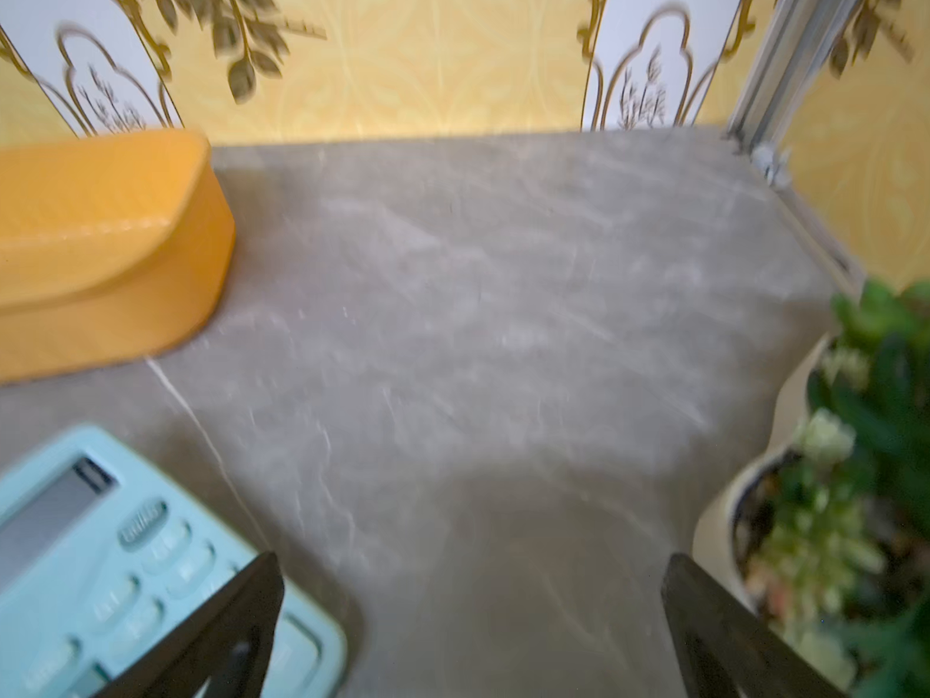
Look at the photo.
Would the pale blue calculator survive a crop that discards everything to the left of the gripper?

no

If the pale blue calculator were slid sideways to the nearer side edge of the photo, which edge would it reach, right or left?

left

